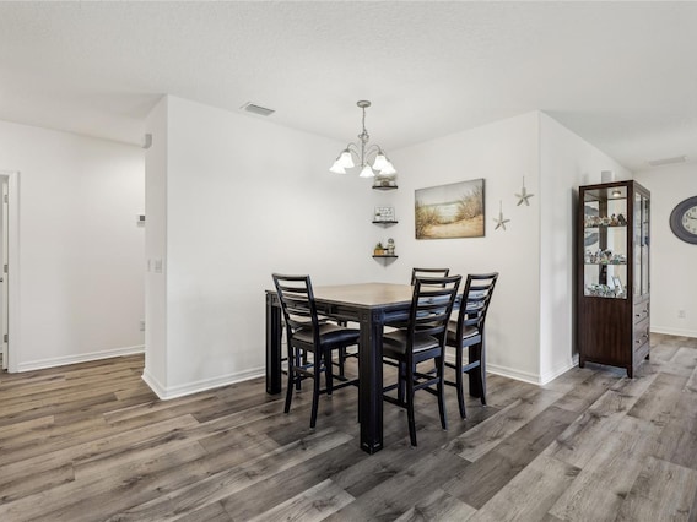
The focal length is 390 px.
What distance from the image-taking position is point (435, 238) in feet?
14.1

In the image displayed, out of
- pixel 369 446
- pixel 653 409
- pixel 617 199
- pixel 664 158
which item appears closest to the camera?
pixel 369 446

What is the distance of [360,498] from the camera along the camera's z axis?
1837mm

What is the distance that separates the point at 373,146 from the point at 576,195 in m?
2.25

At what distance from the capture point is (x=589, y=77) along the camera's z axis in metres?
2.77

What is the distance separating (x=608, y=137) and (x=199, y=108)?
419 centimetres

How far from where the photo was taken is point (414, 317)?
7.80 ft

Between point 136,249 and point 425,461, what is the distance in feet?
13.3

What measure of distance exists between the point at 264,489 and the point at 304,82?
2.65m

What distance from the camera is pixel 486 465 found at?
2085 millimetres

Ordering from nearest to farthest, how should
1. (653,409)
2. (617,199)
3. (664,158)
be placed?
1. (653,409)
2. (617,199)
3. (664,158)

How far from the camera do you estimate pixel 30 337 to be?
13.3 ft

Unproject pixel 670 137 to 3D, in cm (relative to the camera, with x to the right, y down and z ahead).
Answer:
(357, -137, 413)

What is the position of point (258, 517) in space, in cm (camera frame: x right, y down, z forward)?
(-39, 113, 172)

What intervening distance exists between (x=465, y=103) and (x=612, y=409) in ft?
8.76

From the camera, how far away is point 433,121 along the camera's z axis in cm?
371

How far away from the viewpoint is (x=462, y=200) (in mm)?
3989

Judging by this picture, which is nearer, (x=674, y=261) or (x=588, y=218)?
(x=588, y=218)

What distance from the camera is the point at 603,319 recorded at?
146 inches

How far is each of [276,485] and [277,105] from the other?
2859 mm

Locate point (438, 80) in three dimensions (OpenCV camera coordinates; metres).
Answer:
(0.67, -1.33, 2.83)

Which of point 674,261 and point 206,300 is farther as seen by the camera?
point 674,261

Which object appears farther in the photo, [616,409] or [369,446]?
[616,409]
